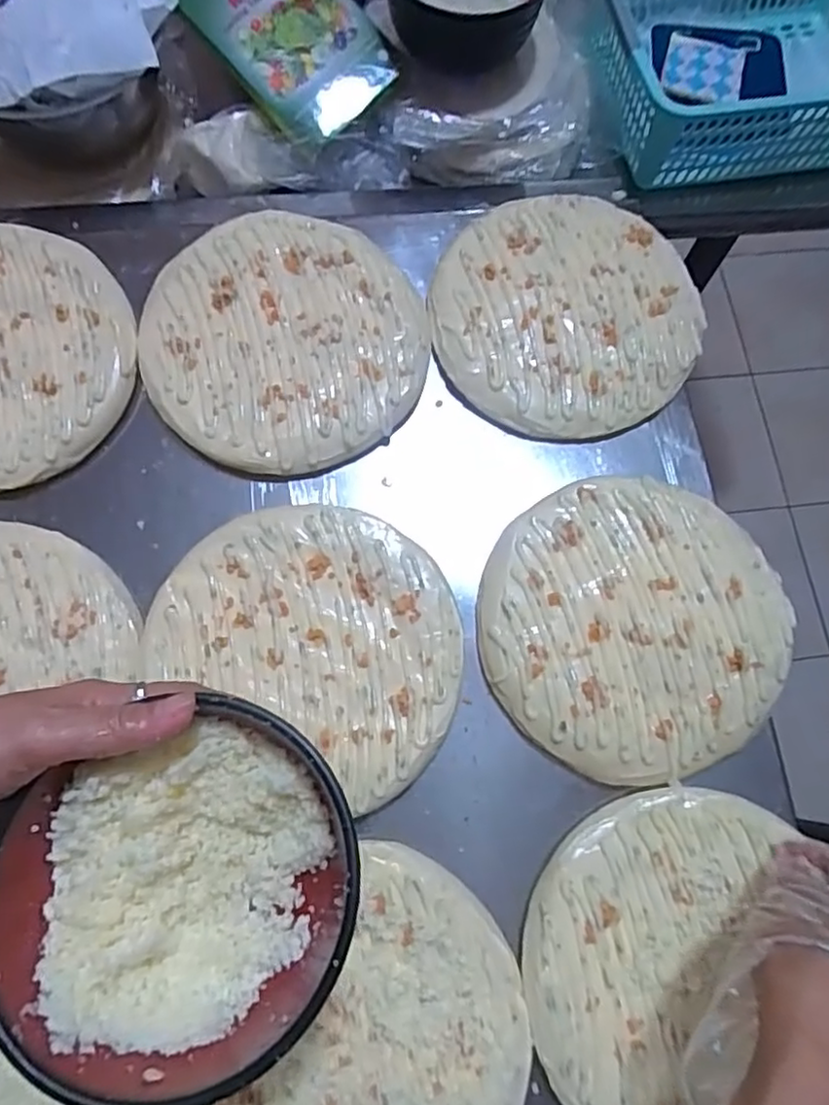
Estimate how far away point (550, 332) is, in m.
0.485
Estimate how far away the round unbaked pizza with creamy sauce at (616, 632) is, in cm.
43.2
